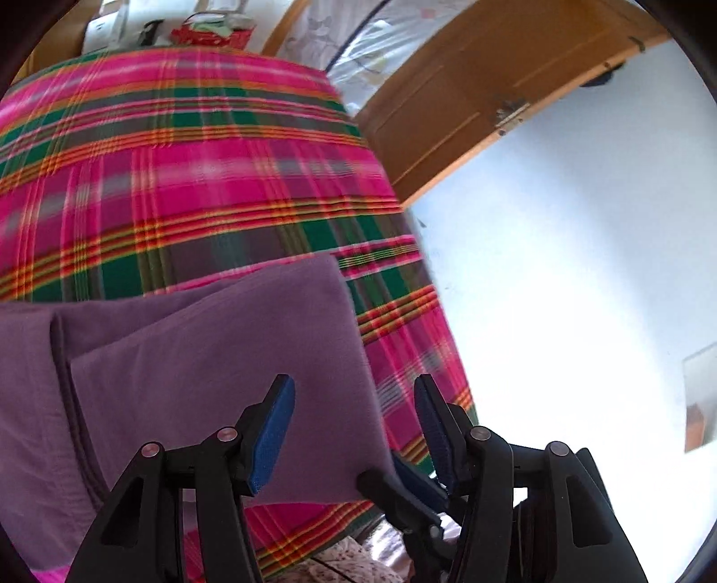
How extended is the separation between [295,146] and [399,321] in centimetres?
26.5

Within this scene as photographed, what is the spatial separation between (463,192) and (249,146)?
1243mm

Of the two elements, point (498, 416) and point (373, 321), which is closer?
point (373, 321)

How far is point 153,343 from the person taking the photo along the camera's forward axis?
0.484ft

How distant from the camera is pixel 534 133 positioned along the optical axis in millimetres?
872

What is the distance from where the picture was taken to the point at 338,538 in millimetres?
188

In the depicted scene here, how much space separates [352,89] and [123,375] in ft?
6.67

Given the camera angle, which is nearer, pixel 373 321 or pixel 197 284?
pixel 197 284

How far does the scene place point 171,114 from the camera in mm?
219

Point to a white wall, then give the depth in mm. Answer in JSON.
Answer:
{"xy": [583, 269], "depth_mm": 864}

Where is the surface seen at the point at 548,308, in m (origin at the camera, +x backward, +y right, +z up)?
(-1.013, 0.850, -0.003)

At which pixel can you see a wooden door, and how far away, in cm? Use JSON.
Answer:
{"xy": [471, 99], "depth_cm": 85.8}

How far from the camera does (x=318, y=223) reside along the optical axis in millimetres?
297

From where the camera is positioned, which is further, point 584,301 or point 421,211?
point 421,211

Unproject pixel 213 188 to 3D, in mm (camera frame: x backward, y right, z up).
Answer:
(-233, -144, 121)

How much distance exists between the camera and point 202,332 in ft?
0.56

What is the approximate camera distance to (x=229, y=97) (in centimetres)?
28.0

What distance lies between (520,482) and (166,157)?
0.36 m

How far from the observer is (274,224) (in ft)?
0.86
